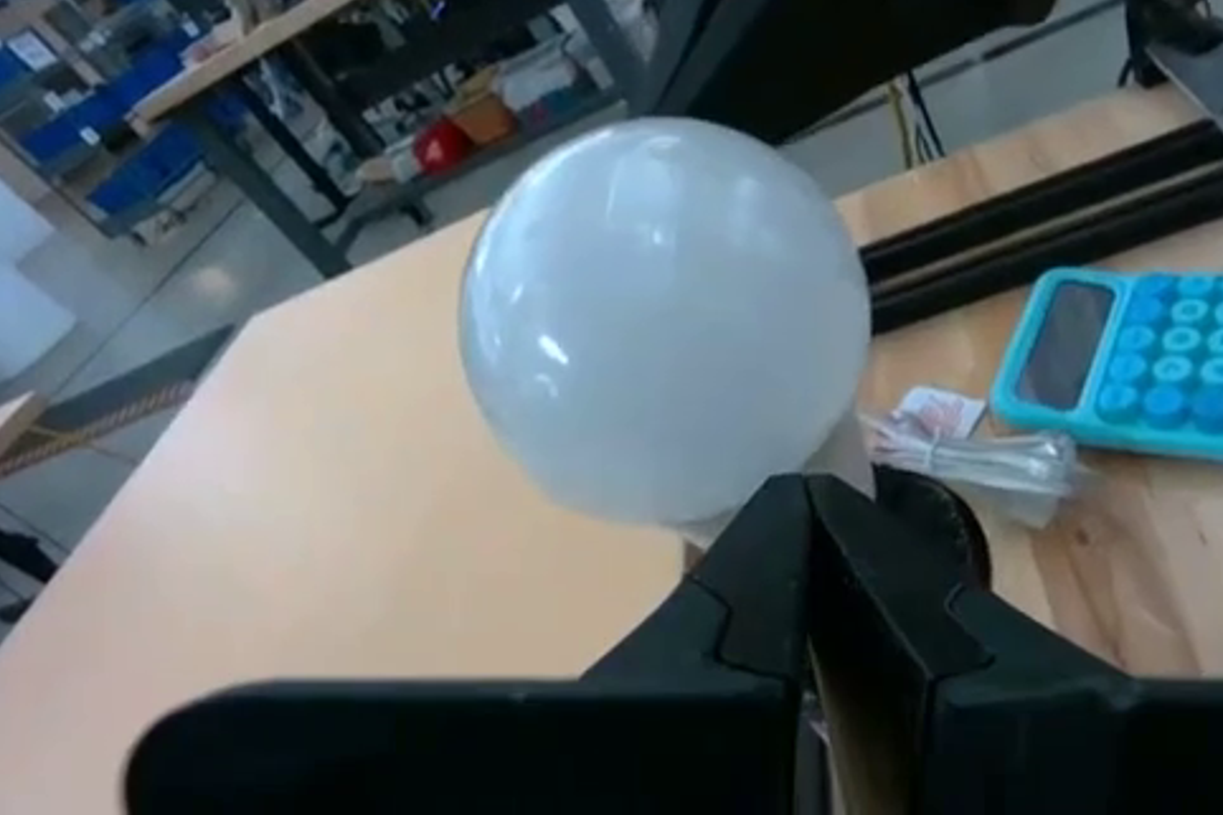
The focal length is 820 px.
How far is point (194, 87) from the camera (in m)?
2.15
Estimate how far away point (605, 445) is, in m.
0.11
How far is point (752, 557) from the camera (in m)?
0.08
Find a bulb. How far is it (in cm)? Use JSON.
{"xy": [666, 321], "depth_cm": 10.8}
